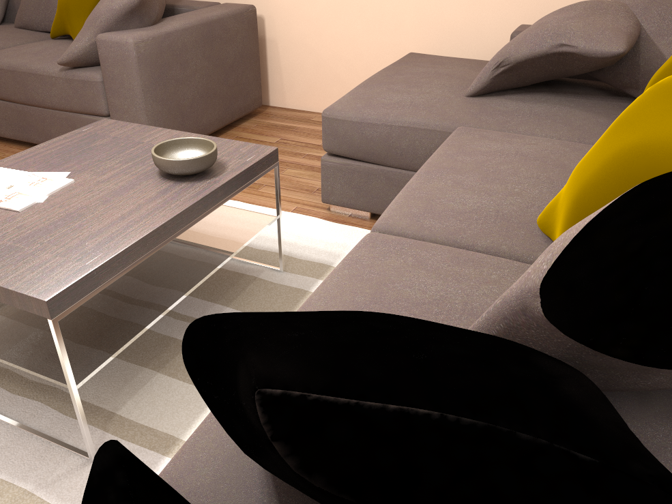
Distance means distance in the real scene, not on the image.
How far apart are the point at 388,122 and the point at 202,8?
6.36 feet

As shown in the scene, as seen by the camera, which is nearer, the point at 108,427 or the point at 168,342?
the point at 108,427

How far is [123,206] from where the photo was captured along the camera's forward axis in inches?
73.0

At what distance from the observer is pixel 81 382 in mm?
1604

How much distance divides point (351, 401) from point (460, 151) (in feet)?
4.45

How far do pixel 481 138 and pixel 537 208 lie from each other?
648mm

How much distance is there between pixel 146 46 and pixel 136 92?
0.25 meters

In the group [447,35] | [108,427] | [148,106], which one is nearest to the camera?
[108,427]

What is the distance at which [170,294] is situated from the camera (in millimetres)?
1950

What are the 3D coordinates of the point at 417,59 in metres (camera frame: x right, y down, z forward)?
(0.47, -1.11, 3.50)

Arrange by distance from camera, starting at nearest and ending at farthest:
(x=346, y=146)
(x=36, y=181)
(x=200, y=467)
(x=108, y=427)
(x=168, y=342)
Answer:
(x=200, y=467), (x=108, y=427), (x=36, y=181), (x=168, y=342), (x=346, y=146)

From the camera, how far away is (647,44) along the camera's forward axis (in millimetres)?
2596

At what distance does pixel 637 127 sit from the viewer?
1.31 metres

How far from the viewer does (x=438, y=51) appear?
3898 millimetres

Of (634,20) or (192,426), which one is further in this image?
(634,20)

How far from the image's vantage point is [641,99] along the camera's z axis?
1.41m

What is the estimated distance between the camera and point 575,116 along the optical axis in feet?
8.33

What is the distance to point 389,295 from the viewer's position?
1425 millimetres

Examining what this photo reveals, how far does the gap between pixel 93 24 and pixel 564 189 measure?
2.74m

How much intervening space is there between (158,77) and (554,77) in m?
2.06

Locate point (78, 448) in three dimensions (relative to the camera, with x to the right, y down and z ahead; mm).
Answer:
(-739, 565, 1739)

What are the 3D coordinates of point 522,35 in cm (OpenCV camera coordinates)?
(81, -95, 263)

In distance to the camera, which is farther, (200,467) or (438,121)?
(438,121)
